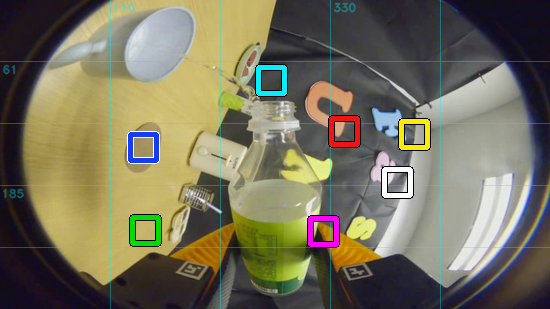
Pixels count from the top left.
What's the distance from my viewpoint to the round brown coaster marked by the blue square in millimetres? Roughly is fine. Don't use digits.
three hundred two millimetres
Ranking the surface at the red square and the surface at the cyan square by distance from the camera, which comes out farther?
the surface at the red square
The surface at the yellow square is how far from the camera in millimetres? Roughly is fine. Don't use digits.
one thousand eighty-six millimetres
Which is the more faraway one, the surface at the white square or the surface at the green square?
the surface at the white square
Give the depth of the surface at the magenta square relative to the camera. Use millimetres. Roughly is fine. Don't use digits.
one hundred nineteen millimetres
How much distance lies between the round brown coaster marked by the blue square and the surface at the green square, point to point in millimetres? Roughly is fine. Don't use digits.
three hundred twenty-eight millimetres
